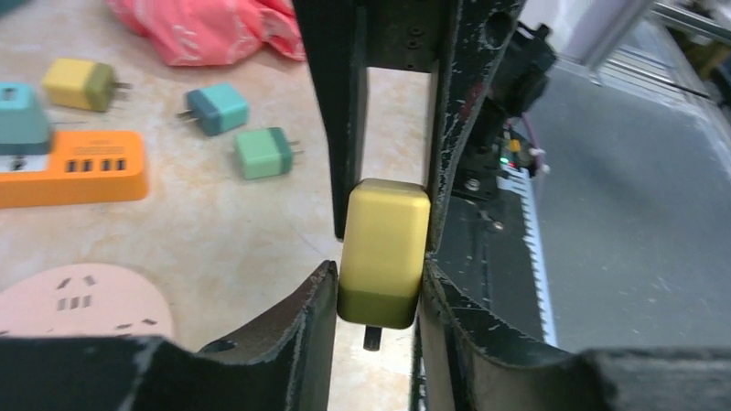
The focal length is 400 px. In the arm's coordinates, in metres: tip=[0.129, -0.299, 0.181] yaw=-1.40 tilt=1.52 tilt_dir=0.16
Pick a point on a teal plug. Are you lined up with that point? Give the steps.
Teal plug: at (11, 115)
Spot straight below the gripper: (377, 271)
Offset right in the picture ≈ -0.226 m
Offset up in the picture ≈ 0.134 m
Picture right, in the arm's axes = (cos(yaw), sin(yaw)) = (cos(-1.40), sin(-1.40)) = (0.170, -0.985)
Picture up, in the arm's axes = (-sin(yaw), cos(yaw)) = (0.985, 0.170)
Move = offset right × picture right + offset up × picture up = -0.226 × (0.170, -0.985) + 0.134 × (0.985, 0.170) = (0.094, 0.245) m
Goal = tip + move = (0.129, -0.299) + (0.094, 0.245) = (0.223, -0.054) m
Distance to move = √(0.094² + 0.245²) = 0.262 m
Lined up (within 0.02 m)? 0.262 ≥ 0.02, so no
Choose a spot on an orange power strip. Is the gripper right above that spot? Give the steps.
Orange power strip: at (61, 165)
Spot straight below the gripper: (377, 271)
Offset right in the picture ≈ -0.210 m
Offset up in the picture ≈ 0.132 m
Picture right, in the arm's axes = (cos(yaw), sin(yaw)) = (cos(-1.40), sin(-1.40)) = (0.170, -0.985)
Picture up, in the arm's axes = (-sin(yaw), cos(yaw)) = (0.985, 0.170)
Move = offset right × picture right + offset up × picture up = -0.210 × (0.170, -0.985) + 0.132 × (0.985, 0.170) = (0.094, 0.229) m
Goal = tip + move = (0.129, -0.299) + (0.094, 0.229) = (0.223, -0.070) m
Distance to move = √(0.094² + 0.229²) = 0.248 m
Lined up (within 0.02 m)? 0.248 ≥ 0.02, so no
